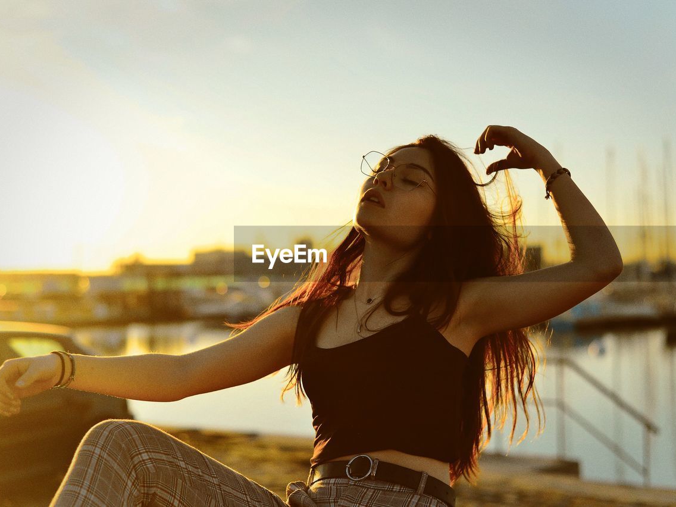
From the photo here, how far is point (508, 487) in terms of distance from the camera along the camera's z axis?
6.55 meters

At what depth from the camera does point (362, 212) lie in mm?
2200

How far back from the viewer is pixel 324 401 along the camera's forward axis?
198 centimetres

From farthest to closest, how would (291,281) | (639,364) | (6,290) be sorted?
(6,290)
(639,364)
(291,281)

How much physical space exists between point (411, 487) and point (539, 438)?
17544 mm

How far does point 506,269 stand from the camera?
2283 millimetres

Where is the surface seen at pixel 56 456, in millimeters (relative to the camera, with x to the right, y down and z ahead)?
(-2109, 1517, 5817)

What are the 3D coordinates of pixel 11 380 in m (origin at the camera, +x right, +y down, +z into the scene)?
(-0.79, 0.31, 1.88)

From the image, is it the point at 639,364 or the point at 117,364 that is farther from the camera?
the point at 639,364

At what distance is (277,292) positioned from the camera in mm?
70579

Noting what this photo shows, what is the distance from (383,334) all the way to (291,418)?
19.9 meters

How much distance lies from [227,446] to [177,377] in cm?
694

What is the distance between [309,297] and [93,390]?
0.67 meters

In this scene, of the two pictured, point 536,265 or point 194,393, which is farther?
point 536,265

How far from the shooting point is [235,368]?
7.29 ft

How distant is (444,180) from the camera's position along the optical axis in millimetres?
2277

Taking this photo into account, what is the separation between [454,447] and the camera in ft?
6.39

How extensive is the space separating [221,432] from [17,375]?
26.4 feet

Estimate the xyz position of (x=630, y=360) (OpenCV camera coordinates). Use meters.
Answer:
(17.37, 6.35, 45.71)

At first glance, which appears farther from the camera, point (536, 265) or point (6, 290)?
point (6, 290)

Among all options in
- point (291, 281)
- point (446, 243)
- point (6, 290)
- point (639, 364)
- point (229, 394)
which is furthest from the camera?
point (6, 290)

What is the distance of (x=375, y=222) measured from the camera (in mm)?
2196

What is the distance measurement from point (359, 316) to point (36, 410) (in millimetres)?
4345
